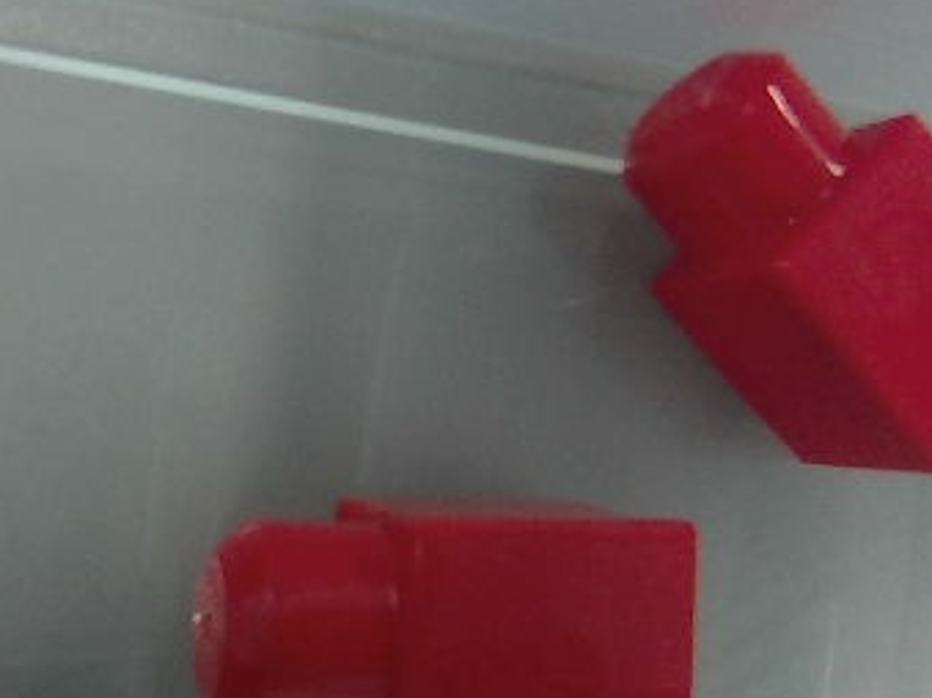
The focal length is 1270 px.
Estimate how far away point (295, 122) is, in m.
0.181
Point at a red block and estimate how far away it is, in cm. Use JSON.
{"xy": [463, 641], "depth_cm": 14.5}
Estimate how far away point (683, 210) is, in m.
0.174
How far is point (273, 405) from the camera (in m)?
0.178
